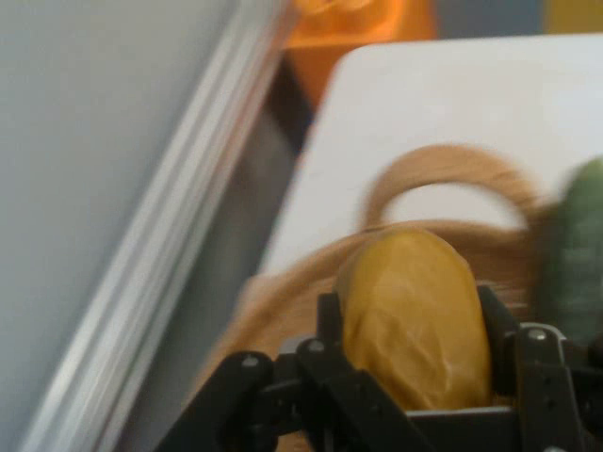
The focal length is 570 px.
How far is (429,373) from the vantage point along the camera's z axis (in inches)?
5.61

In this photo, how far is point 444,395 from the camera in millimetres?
139

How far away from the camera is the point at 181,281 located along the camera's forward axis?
58.0 centimetres

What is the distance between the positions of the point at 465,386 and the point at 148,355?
454mm

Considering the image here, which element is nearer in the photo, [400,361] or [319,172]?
[400,361]

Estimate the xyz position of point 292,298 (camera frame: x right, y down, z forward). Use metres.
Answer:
(-0.006, 0.047, 0.369)

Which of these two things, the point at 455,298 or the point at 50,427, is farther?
the point at 50,427

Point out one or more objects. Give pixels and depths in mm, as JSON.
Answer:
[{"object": "yellow-orange oval fruit", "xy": [415, 315], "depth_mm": 152}]

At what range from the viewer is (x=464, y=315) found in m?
0.156

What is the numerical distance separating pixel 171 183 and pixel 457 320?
48.3cm

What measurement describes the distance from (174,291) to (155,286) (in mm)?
26

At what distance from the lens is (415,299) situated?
0.156m

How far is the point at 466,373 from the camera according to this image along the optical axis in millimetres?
144

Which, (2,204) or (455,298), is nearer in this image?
(455,298)

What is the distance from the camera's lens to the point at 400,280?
0.526 ft

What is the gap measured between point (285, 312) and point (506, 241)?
14.3cm

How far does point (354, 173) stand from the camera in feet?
1.635

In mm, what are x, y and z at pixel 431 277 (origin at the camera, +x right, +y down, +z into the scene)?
(37, 15, 164)
